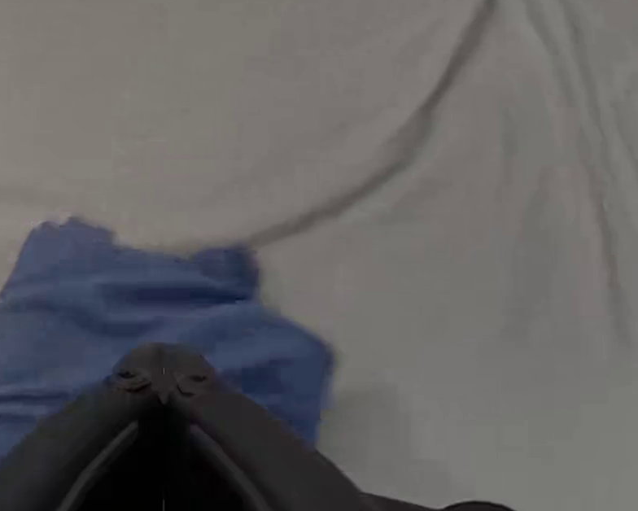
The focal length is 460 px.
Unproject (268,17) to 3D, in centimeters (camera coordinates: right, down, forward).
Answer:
(-4.9, -28.1, 50.2)

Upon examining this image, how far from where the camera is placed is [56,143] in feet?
1.271

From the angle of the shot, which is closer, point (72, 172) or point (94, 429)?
point (94, 429)

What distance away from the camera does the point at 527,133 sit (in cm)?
39.6

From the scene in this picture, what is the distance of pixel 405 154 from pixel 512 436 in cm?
22.9

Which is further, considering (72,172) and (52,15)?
(52,15)

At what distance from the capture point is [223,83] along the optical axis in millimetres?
434

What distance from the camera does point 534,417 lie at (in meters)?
0.270

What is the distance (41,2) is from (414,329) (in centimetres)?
72.3

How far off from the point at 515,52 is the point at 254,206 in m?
0.344

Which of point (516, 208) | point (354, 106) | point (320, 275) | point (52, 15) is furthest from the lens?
point (52, 15)

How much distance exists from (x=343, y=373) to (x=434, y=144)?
208 millimetres

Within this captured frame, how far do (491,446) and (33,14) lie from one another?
0.774 metres

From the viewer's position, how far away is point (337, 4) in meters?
0.515

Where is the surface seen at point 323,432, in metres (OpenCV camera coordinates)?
(0.007, 0.102, 0.264)

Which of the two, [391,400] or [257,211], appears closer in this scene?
[391,400]

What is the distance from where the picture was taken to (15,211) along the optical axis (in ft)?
1.111

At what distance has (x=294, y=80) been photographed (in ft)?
1.424

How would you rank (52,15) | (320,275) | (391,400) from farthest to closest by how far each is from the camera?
(52,15), (320,275), (391,400)

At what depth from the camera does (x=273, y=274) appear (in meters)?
0.320

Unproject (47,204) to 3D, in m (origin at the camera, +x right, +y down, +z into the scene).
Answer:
(-0.229, -0.038, 0.345)

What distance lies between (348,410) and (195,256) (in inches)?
5.81

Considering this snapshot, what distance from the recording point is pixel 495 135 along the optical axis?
1.294 feet
